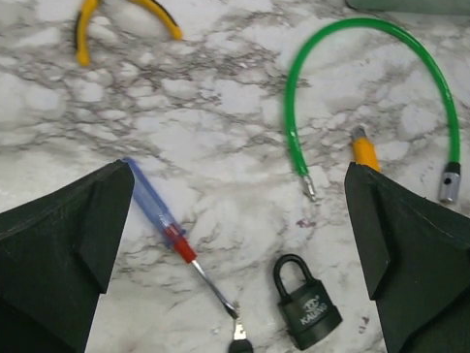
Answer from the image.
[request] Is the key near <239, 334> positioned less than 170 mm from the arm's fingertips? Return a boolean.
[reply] False
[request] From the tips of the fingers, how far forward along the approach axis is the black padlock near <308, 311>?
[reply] 2.1 cm
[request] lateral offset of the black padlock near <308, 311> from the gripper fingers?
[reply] Right 6.1 cm
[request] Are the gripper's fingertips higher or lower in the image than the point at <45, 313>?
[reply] Higher
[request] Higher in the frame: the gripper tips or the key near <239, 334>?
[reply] The gripper tips
